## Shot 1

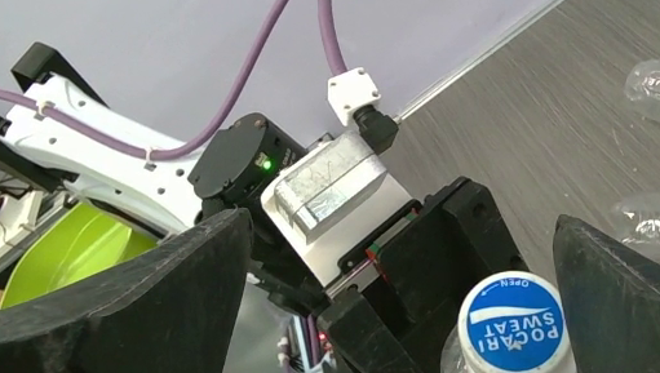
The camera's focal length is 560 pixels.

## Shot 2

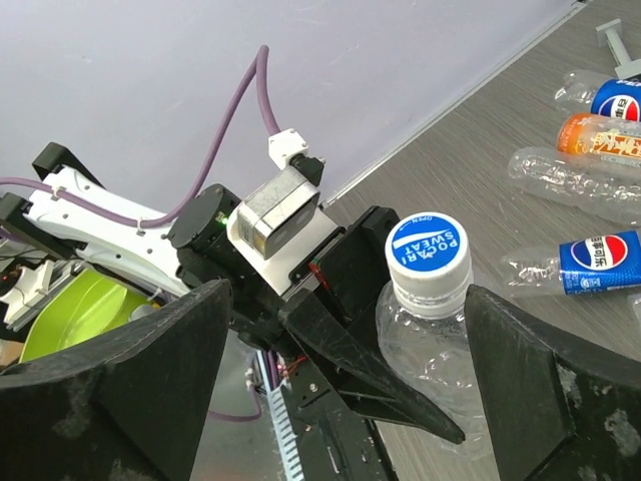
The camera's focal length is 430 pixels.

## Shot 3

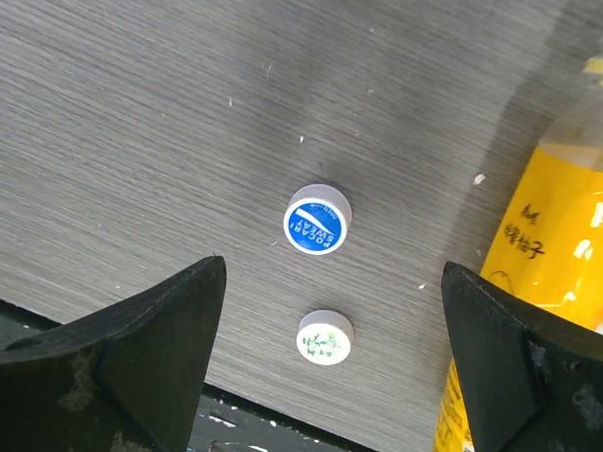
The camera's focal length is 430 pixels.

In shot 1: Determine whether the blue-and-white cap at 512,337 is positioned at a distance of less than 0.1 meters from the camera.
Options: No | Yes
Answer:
No
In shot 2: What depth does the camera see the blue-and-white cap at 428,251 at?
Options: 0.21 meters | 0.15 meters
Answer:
0.15 meters
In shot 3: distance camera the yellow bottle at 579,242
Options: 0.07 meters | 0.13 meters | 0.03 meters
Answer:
0.13 meters
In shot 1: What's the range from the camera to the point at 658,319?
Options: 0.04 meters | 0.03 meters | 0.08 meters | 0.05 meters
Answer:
0.08 meters
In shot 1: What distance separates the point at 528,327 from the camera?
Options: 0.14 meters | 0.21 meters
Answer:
0.14 meters
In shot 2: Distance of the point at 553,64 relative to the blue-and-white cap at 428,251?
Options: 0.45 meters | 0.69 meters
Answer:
0.69 meters
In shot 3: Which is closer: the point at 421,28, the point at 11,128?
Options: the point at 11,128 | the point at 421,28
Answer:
the point at 421,28
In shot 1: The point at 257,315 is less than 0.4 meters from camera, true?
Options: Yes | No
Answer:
No
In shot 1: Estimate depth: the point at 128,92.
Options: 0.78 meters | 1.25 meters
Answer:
0.78 meters
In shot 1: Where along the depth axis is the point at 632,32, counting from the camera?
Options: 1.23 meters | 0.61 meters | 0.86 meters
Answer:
0.61 meters
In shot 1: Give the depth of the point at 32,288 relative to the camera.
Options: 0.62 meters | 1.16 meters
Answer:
1.16 meters
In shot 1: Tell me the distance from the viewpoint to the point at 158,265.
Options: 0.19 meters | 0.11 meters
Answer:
0.11 meters
